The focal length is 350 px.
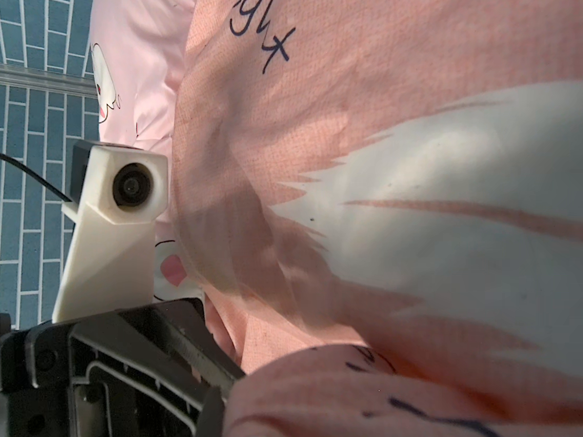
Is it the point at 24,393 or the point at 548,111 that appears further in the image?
the point at 24,393

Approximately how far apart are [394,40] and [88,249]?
0.443 feet

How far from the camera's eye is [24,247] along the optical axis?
67.3 centimetres

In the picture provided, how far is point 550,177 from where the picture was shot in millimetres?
99

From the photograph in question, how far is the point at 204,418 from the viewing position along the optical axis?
0.268 ft

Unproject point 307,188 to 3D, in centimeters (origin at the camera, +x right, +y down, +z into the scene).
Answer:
(0.5, -1.2, 14.7)

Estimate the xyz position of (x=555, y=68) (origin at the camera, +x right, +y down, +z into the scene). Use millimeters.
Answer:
(58, -32, 93)

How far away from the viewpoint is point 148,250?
0.503ft

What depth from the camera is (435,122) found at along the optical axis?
10.6cm

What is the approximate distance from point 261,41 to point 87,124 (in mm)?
774

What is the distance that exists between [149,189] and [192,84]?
130mm

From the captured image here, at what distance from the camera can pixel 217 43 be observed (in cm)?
22.0

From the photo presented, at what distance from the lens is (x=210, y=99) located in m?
0.23

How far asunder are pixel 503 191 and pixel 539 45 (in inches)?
1.28

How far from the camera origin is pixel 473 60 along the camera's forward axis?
100mm

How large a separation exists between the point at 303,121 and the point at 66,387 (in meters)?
0.14

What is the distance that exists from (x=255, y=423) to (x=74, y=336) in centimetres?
8.8

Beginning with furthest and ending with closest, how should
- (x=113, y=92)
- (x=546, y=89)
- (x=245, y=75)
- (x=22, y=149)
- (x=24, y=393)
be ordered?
(x=22, y=149) → (x=113, y=92) → (x=245, y=75) → (x=24, y=393) → (x=546, y=89)

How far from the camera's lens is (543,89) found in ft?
0.31

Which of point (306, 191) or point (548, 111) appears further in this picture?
point (306, 191)

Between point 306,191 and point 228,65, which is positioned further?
point 228,65

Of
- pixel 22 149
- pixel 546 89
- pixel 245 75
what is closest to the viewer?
pixel 546 89

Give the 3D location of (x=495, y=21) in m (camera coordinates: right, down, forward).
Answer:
(0.048, -0.045, 0.096)
